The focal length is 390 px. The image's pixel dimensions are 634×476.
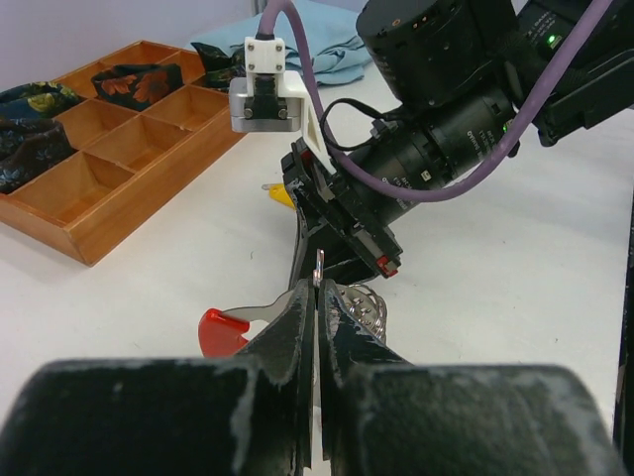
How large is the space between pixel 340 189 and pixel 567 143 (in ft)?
1.361

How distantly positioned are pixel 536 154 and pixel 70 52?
640 millimetres

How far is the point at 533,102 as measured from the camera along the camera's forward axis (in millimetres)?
191

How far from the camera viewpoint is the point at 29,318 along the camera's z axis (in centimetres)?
31.5

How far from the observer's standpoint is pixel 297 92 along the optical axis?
0.210 meters

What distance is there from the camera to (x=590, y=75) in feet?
0.650

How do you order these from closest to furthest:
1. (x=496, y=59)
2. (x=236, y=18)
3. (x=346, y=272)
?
(x=496, y=59) → (x=346, y=272) → (x=236, y=18)

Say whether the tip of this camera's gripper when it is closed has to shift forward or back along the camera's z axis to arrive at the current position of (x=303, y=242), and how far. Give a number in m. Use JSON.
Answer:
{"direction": "forward", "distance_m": 0.121}

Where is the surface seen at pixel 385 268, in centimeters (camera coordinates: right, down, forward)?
(4.3, 2.1, 26.8)

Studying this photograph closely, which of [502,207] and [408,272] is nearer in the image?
[408,272]

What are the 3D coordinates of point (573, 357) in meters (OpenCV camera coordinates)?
(0.192, 0.092, 0.293)

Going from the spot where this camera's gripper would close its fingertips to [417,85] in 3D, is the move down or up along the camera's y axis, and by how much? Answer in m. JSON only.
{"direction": "up", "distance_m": 0.100}

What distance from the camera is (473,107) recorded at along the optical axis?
0.730 ft

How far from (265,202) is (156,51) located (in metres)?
0.363

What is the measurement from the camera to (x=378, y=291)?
33.5cm

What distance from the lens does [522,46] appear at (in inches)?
7.77

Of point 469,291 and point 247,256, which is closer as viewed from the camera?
point 469,291

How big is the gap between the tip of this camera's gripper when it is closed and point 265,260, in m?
0.216

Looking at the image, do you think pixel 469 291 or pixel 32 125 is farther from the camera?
pixel 32 125

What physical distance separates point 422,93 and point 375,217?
7.8cm

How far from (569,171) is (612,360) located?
0.247 meters

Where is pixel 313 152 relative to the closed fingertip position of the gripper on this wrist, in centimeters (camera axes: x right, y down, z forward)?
(-0.3, -7.1, 8.5)

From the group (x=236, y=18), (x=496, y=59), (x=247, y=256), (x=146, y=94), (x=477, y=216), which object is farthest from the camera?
(x=236, y=18)

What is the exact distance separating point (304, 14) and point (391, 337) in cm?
62.3

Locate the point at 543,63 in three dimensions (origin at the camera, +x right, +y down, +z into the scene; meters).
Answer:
(0.117, -0.092, 0.202)

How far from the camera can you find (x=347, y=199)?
232mm

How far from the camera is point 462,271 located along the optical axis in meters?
0.350
